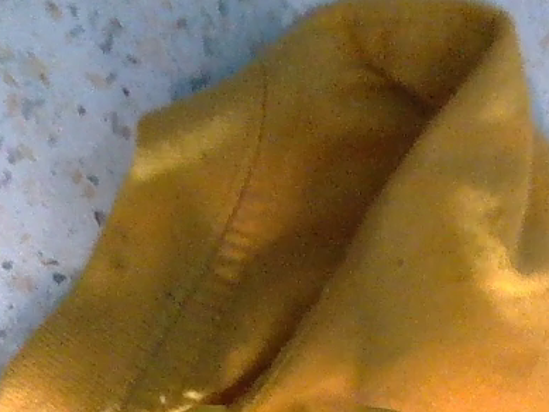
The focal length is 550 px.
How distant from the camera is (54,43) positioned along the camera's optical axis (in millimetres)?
90

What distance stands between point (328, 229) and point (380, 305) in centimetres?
1.7

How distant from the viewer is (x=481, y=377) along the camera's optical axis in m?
0.105

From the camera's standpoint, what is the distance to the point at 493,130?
94mm

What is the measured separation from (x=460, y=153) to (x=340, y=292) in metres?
0.032

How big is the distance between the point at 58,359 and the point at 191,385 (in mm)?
25

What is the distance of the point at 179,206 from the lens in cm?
9.8

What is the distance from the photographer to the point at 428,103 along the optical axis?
99mm

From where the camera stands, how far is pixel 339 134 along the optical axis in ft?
0.325

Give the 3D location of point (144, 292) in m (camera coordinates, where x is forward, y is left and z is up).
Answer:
(0.100, 0.024, -0.016)

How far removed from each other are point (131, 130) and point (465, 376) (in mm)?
77

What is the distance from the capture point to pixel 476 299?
101 millimetres

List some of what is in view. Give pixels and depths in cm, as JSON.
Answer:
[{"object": "shirt", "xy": [397, 220], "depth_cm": 9.7}]

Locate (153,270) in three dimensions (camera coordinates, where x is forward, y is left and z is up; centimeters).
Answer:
(10.0, 2.2, -1.2)

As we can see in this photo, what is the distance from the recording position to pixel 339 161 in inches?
3.95
